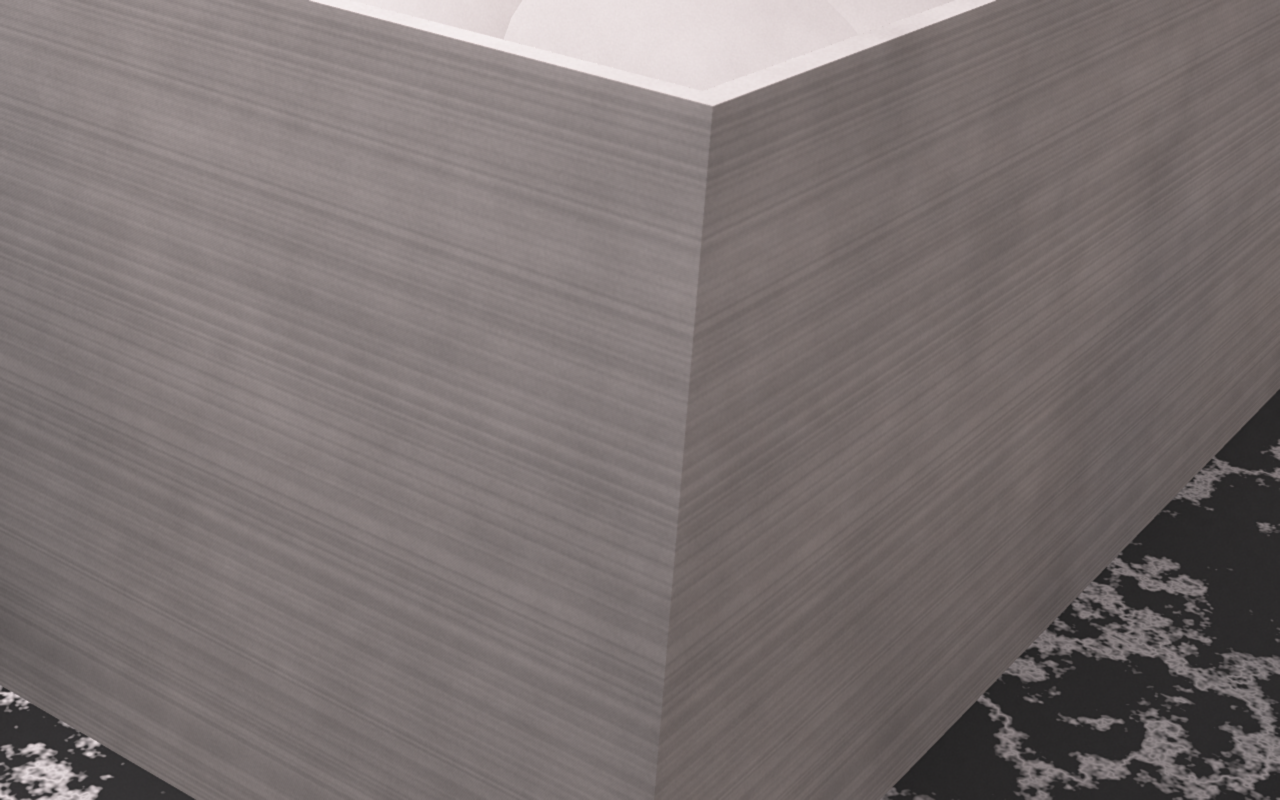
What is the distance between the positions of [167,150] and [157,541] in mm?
104

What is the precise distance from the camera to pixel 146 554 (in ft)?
1.497

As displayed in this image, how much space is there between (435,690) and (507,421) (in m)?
0.075

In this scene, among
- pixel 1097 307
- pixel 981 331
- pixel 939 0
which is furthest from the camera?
pixel 939 0

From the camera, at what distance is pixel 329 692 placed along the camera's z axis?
43.1 centimetres

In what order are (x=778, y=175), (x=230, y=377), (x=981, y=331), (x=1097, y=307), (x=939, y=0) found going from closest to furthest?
(x=778, y=175) → (x=230, y=377) → (x=981, y=331) → (x=1097, y=307) → (x=939, y=0)

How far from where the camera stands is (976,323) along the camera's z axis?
1.475 feet

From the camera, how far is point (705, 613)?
373 millimetres

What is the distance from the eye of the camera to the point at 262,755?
0.456 m

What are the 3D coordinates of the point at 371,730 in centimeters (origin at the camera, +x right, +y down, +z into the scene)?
(-6.3, 7.7, 42.7)

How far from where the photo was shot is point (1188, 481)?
2.229 ft

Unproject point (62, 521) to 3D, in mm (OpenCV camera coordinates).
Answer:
(-150, 31, 473)

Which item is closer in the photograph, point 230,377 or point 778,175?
point 778,175

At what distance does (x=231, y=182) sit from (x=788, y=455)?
0.133 meters

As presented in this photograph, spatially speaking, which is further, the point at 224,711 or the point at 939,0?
the point at 939,0

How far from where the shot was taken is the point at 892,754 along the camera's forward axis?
0.495m

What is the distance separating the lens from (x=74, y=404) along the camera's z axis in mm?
453

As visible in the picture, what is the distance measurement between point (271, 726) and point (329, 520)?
69 mm

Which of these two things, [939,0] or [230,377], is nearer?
[230,377]

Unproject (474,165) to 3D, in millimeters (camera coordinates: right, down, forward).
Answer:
(-32, -45, 350)

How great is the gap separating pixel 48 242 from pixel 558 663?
0.165 m

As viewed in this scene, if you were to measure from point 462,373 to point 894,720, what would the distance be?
0.595 feet

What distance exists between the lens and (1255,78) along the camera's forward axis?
0.590 m
